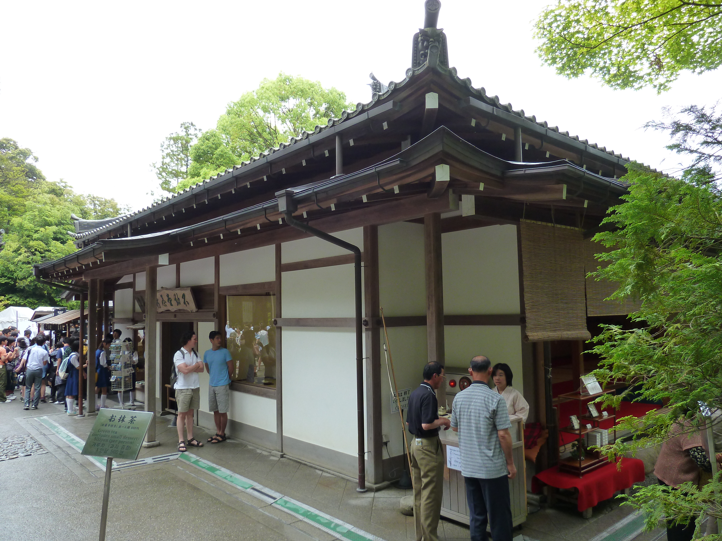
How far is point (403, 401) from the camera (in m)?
5.551
